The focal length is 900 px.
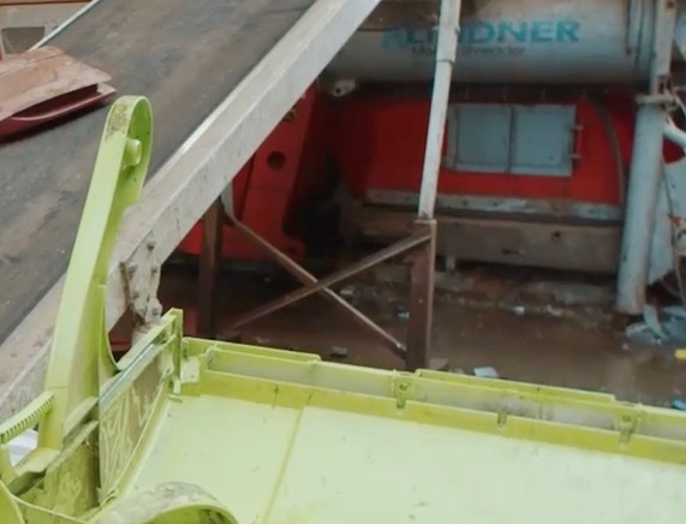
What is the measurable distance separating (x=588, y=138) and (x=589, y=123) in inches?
3.2

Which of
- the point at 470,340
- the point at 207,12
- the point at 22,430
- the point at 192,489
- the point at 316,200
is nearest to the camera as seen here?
the point at 192,489

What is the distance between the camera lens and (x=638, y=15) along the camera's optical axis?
4.41m

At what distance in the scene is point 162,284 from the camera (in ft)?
17.5

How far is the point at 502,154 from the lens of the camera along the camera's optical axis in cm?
515

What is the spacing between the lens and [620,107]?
4.99 meters

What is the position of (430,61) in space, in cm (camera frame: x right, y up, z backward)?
(44, 104, -482)

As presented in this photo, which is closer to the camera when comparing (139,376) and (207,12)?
(139,376)

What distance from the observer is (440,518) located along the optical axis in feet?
4.79

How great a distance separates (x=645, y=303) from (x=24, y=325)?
12.4 feet

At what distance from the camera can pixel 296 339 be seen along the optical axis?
4635 mm

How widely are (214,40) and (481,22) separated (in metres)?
2.19

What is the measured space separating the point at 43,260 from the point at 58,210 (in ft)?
0.62

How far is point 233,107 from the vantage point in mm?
2422

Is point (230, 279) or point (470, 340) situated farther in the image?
point (230, 279)

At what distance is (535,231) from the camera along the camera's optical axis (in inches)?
202

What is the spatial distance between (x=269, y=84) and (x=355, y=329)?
250 centimetres

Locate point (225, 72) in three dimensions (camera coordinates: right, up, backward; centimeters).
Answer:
(-35, 56, -263)

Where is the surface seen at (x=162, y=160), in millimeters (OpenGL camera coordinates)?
(-464, 261, -2265)

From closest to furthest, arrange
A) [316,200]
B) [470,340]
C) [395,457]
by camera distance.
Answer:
1. [395,457]
2. [470,340]
3. [316,200]

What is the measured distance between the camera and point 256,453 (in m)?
1.59

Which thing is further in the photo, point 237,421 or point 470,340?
point 470,340

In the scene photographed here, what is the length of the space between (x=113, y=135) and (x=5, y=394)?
61 centimetres
